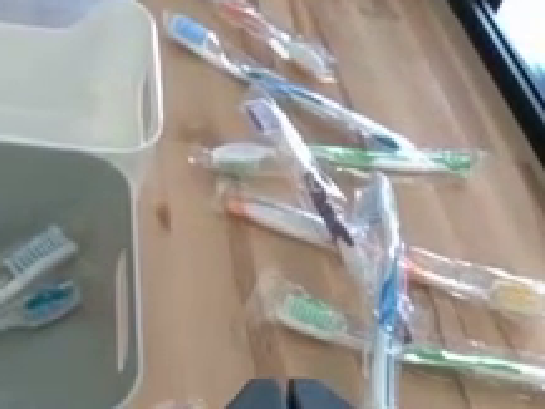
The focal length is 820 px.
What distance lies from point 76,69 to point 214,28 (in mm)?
164

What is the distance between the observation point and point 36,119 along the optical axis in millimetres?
480

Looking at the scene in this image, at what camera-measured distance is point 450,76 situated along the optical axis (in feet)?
2.145

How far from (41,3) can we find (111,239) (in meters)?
0.172

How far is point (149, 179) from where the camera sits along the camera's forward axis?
0.471 metres

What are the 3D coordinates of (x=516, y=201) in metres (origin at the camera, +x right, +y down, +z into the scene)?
(0.159, -0.001, 0.550)

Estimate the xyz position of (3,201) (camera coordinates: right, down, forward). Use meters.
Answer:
(-0.118, -0.001, 0.354)

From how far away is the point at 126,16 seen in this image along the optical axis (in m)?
0.455

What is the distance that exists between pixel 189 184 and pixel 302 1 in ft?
0.879

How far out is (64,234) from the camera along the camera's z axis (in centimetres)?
36.3

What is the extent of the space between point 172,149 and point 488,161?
8.83 inches

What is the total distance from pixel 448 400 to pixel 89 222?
0.196 meters

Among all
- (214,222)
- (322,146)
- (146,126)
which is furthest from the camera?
(322,146)

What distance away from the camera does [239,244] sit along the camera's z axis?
1.478ft

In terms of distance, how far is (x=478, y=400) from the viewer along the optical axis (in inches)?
16.18

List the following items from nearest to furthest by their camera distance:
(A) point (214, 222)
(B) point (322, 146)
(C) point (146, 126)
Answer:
(C) point (146, 126), (A) point (214, 222), (B) point (322, 146)

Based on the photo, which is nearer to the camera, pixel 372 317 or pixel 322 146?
pixel 372 317

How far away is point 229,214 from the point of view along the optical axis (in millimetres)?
466

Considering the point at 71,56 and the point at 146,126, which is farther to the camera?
the point at 71,56

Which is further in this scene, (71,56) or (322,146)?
(322,146)

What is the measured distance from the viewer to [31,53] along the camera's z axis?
46.6 cm

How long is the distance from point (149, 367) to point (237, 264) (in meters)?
0.088

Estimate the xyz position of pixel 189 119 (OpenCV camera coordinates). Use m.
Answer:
(-0.054, -0.053, 0.524)
